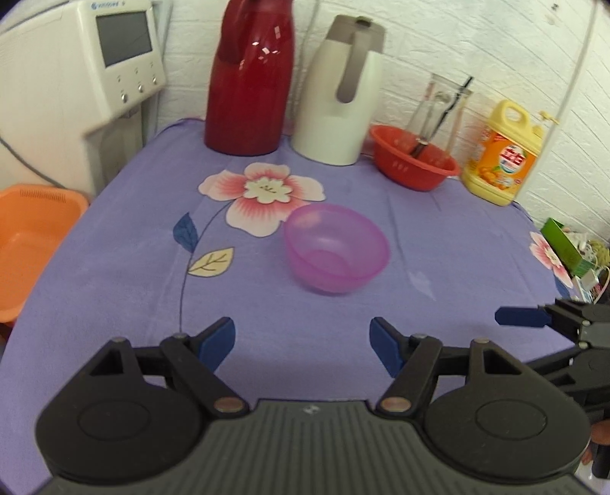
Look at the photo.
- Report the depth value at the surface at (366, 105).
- 40.4 centimetres.
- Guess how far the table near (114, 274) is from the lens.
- 21.4 centimetres.
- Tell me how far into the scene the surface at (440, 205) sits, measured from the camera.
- 46.5 centimetres.
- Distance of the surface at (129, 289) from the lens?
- 20.9 centimetres.
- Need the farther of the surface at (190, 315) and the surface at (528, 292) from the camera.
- The surface at (528, 292).
